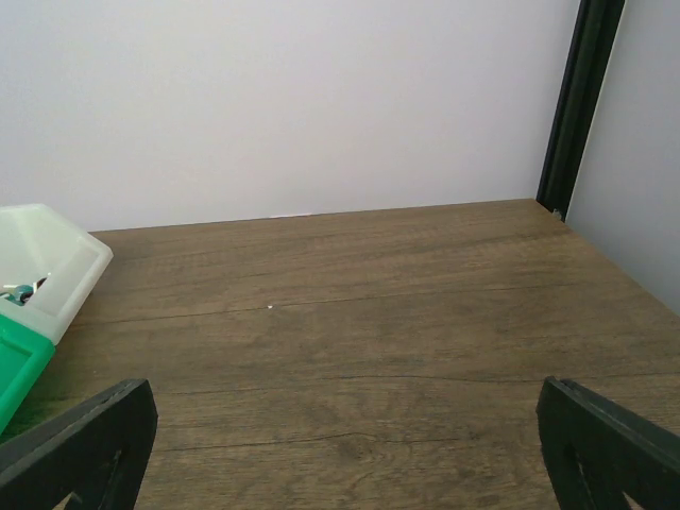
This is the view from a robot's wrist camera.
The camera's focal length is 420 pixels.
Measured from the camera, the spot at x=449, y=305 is thirty-three centimetres away.
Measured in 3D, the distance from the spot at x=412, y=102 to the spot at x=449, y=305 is twenty-five centimetres.
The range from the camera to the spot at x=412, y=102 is forty-six centimetres.
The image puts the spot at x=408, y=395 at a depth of twenty-five centimetres.
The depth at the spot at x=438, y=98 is forty-six centimetres.
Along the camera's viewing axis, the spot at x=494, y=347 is twenty-eight centimetres out.
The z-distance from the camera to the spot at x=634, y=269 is forty centimetres.
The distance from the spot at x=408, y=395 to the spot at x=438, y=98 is thirty-four centimetres.
